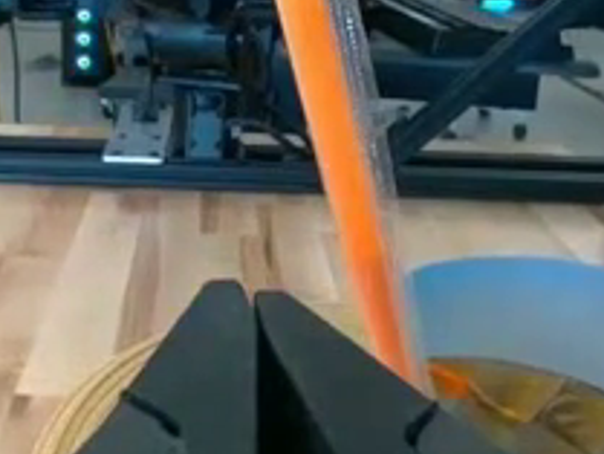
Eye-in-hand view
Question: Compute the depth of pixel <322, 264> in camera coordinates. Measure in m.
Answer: 0.464 m.

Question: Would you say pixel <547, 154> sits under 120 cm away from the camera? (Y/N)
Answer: Y

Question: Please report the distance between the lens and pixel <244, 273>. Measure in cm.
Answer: Maybe 45.0 cm.

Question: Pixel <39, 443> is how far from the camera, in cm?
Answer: The camera is 32.9 cm from pixel <39, 443>.

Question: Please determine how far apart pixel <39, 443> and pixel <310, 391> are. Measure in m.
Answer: I'd say 0.273 m.

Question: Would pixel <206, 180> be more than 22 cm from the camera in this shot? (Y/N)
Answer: Y

